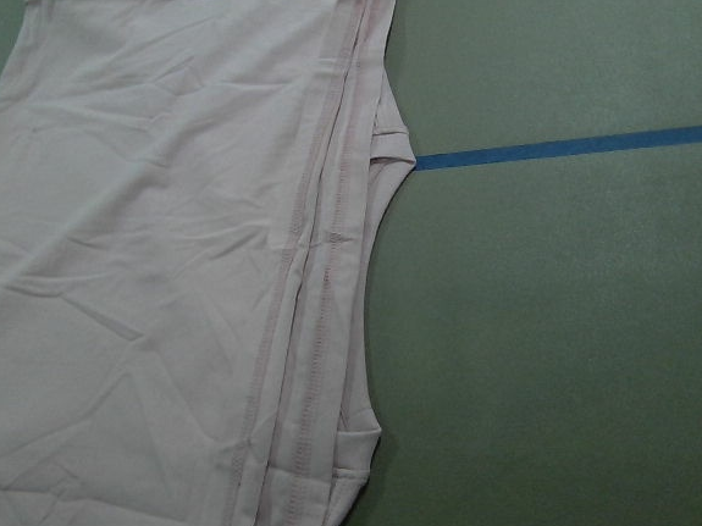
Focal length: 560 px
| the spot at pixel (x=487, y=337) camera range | 28 cm |
